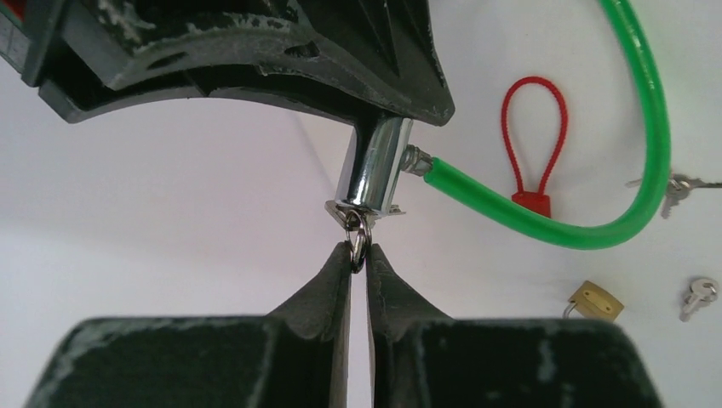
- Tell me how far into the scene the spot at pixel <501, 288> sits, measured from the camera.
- about 0.451 m
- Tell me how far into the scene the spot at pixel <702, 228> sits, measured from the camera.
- about 0.256 m
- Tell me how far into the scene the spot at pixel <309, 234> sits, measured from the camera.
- about 0.686 m
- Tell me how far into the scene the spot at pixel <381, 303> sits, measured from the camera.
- about 0.085 m
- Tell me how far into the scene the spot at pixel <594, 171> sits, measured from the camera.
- about 0.298 m
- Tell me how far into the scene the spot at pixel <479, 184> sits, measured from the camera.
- about 0.156 m
